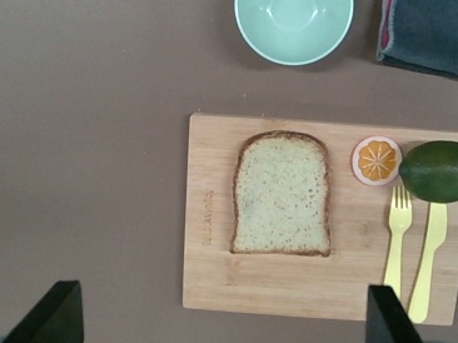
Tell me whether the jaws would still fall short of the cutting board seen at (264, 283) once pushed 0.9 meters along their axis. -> no
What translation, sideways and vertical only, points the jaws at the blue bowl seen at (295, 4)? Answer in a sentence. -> Jog 0.053 meters to the right and 0.143 meters up.
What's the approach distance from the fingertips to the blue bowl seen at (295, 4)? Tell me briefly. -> 0.390 meters from the fingertips.
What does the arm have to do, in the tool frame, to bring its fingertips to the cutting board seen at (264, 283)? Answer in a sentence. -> Using the gripper's own axes, the move from the fingertips to the cutting board seen at (264, 283) is 0.019 meters to the right, 0.186 meters down and 0.402 meters forward.
